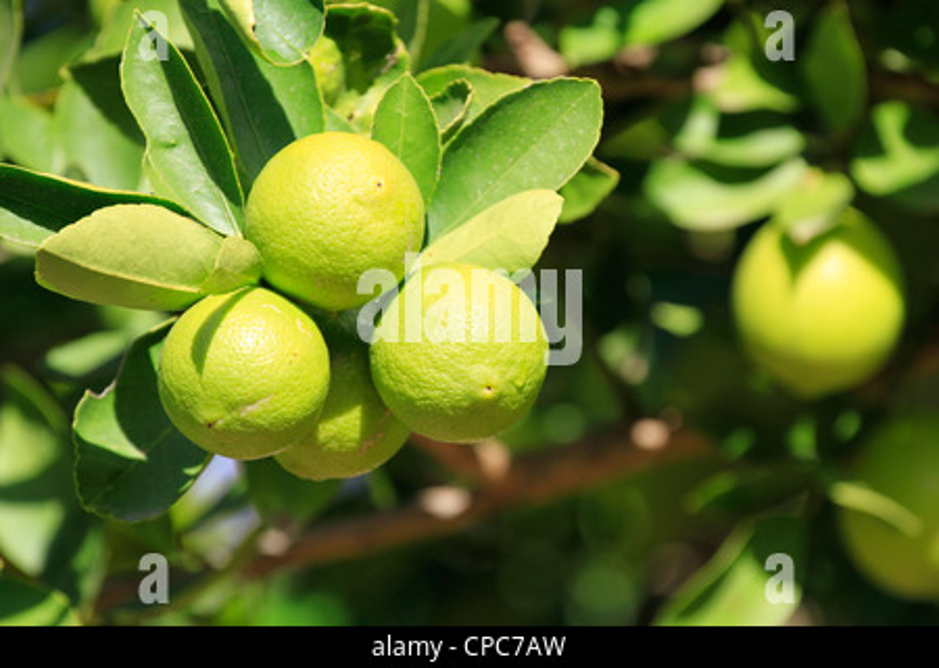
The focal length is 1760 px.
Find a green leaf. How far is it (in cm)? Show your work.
Location: (180, 130)
Edges: (134, 17), (228, 234)
Span in the image = sqrt((228 - 134)**2 + (234 - 17)**2) = 236 px
True span ~ 6.1 cm
Distance = focal length * true span / span in the image = 1760 * 6.1 / 236 = 45.5 cm
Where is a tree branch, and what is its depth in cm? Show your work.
Location: (485, 497)
Edges: (243, 573), (702, 439)
Span in the image = sqrt((702 - 243)**2 + (573 - 439)**2) = 478 px
True span ~ 19.0 cm
Distance = focal length * true span / span in the image = 1760 * 19.0 / 478 = 70.0 cm
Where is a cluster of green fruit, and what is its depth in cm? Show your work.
Location: (314, 328)
Edges: (167, 341), (535, 316)
Span in the image = sqrt((535 - 167)**2 + (341 - 316)**2) = 369 px
True span ~ 9.2 cm
Distance = focal length * true span / span in the image = 1760 * 9.2 / 369 = 43.9 cm
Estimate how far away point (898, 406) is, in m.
0.690
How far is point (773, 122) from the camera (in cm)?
65.1
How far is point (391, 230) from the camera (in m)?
0.441
